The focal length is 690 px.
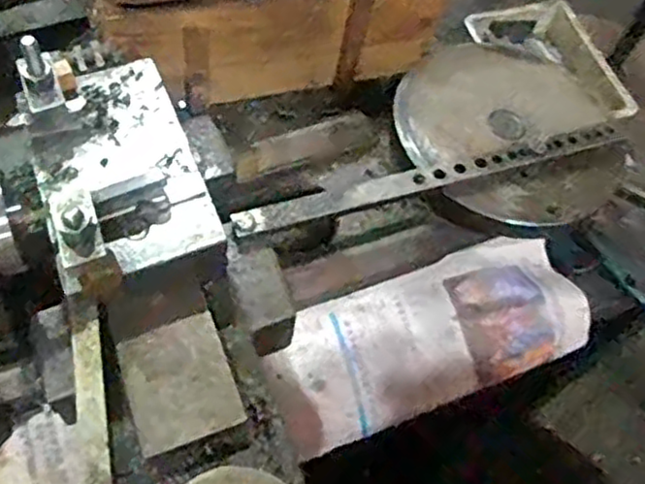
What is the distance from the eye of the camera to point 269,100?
0.754 meters

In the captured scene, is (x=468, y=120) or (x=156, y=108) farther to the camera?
(x=468, y=120)

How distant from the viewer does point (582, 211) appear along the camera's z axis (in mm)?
585

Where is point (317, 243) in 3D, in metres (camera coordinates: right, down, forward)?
(-0.005, 0.000, 0.538)

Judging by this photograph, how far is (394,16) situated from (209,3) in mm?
208

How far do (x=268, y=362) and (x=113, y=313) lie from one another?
16.9 centimetres

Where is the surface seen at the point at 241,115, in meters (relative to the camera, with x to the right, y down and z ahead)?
(-0.089, -0.138, 0.737)

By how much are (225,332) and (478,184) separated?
238mm

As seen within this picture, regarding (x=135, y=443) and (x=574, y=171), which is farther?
(x=574, y=171)

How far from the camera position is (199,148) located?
1.850 ft

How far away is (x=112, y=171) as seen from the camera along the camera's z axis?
18.77 inches

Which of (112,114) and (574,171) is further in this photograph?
(574,171)

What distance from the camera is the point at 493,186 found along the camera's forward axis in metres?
0.580

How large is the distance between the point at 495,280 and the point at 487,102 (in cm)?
15.8

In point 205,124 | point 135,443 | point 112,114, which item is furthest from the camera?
point 205,124

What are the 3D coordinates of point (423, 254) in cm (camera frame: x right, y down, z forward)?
(7.8, 0.7, 58.2)

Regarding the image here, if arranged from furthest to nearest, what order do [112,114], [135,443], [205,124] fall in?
[205,124] → [112,114] → [135,443]

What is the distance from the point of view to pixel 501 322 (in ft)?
2.138

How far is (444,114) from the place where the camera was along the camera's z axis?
61.2 cm

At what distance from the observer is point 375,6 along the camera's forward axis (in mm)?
696

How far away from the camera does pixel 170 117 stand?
506mm

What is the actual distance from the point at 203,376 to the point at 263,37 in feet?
1.206

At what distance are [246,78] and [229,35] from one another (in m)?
0.074
